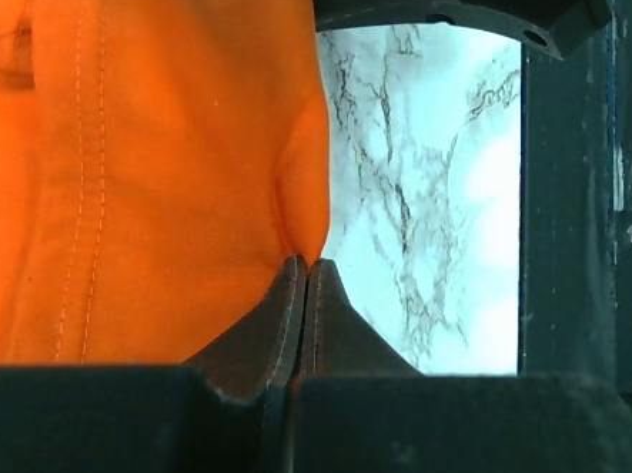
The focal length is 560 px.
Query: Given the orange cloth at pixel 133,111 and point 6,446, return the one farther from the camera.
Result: orange cloth at pixel 133,111
